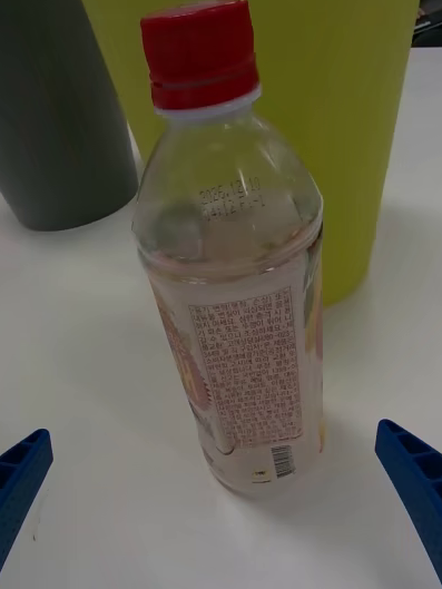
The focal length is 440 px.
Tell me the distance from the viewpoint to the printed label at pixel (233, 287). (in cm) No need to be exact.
~13 centimeters
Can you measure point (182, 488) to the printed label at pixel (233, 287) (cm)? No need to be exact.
~14 centimeters
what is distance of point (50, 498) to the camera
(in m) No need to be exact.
~0.23 meters
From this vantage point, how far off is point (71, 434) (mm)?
~264 millimeters
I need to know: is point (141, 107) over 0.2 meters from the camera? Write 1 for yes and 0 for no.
1
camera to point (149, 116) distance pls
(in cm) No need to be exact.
~25 centimeters
